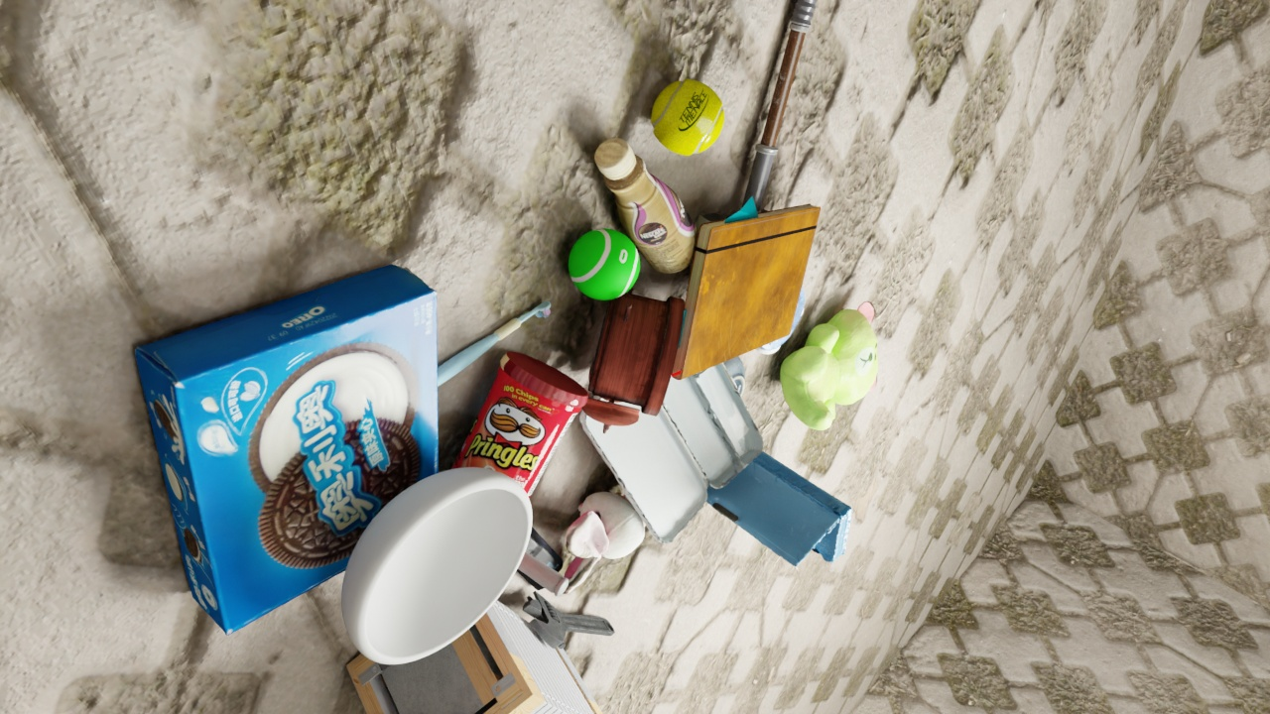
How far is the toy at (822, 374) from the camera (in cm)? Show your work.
Endpoints: (782, 392), (874, 311)
True size ~ 17.5 cm
Size in pixels = sqrt((874 - 782)**2 + (392 - 311)**2) = 123 px
Focal length ~ 910 px
Depth = focal length * true size / size in pixels = 910 * 17.5 / 123 = 129.5 cm
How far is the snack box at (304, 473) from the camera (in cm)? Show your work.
Endpoints: (164, 487), (438, 396)
True size ~ 21.6 cm
Size in pixels = sqrt((438 - 164)**2 + (487 - 396)**2) = 289 px
Depth = focal length * true size / size in pixels = 910 * 21.6 / 289 = 68.0 cm
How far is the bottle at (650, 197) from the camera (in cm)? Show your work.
Endpoints: (600, 143), (688, 267)
True size ~ 14.0 cm
Size in pixels = sqrt((688 - 600)**2 + (267 - 143)**2) = 152 px
Depth = focal length * true size / size in pixels = 910 * 14.0 / 152 = 83.8 cm
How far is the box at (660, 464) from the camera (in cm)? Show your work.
Endpoints: (582, 413), (667, 542)
True size ~ 17.5 cm
Size in pixels = sqrt((667 - 582)**2 + (542 - 413)**2) = 154 px
Depth = focal length * true size / size in pixels = 910 * 17.5 / 154 = 103.4 cm
